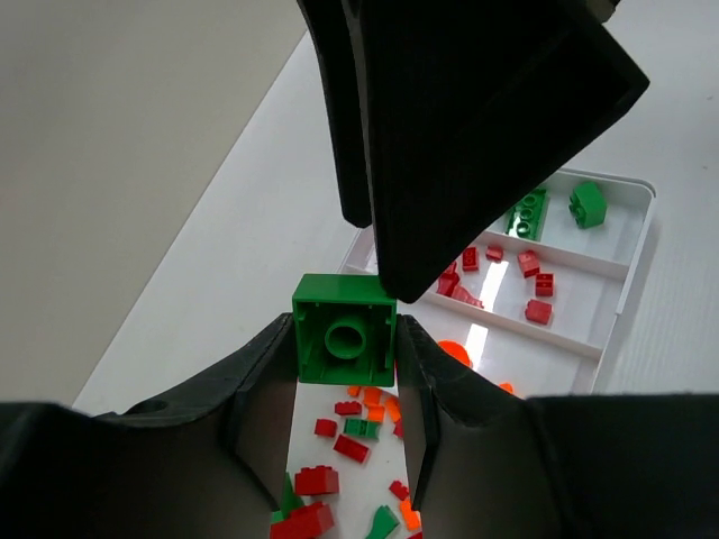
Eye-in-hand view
**Estimate how far pixel (563, 173) lies from pixel (482, 294) in the physical scene. [cm] No need to be exact. Just the number.**
14

**Is pixel (226, 147) or is pixel (628, 299) the farther one from the camera?**
pixel (226, 147)

**Which one is farther, camera-wise: pixel (244, 480) or pixel (681, 311)?**
pixel (681, 311)

**in the picture how much farther away pixel (270, 317) is than pixel (563, 173)
[cm] No need to be exact. Just the number.**
10

